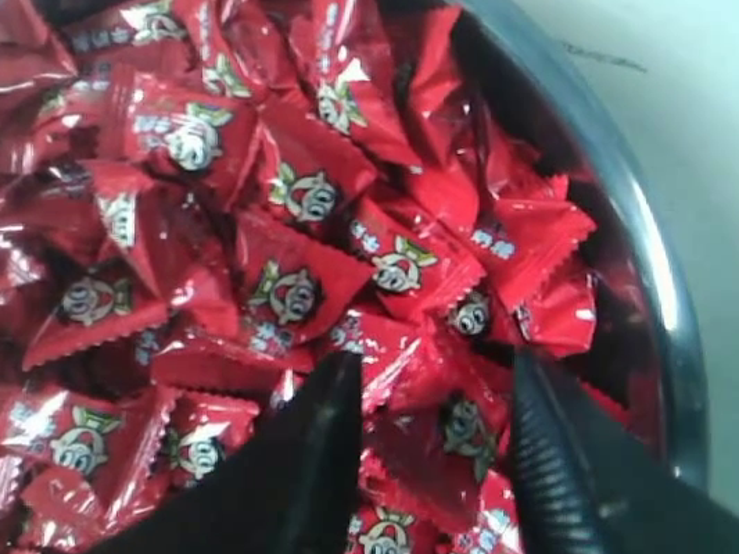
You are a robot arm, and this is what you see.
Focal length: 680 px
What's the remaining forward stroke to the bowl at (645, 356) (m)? Around 0.016 metres to go.
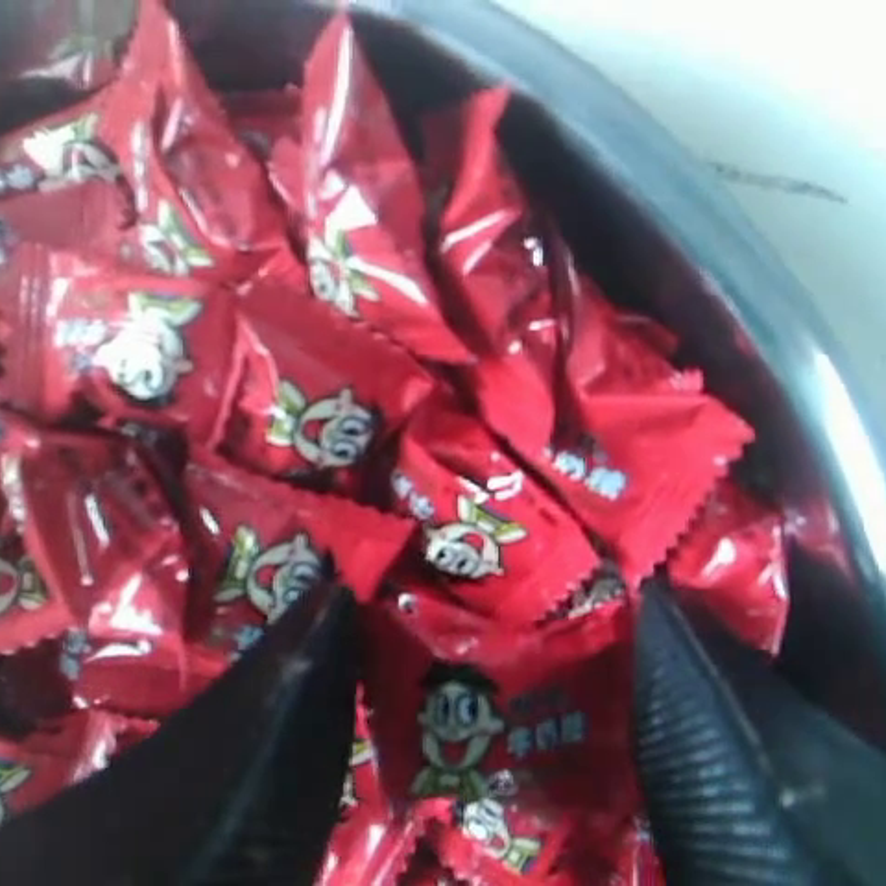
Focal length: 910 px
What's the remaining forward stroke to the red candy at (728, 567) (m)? Around 0.005 metres to go.
